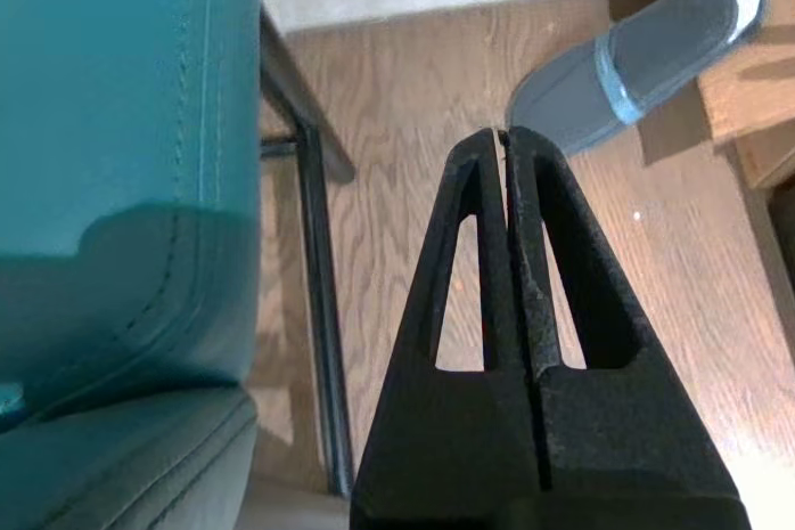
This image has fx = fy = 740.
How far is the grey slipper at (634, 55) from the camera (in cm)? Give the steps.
Physical size ≈ 9.2 cm
Edge pixels: (616, 24), (662, 102)
Size in the image = sqrt((662 - 616)^2 + (102 - 24)^2) = 91 px
Distance = focal length * physical size / size in the image = 740 * 9.2 / 91 = 74.8 cm
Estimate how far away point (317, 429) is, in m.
0.725
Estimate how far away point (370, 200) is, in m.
0.804
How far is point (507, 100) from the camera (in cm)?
84.7
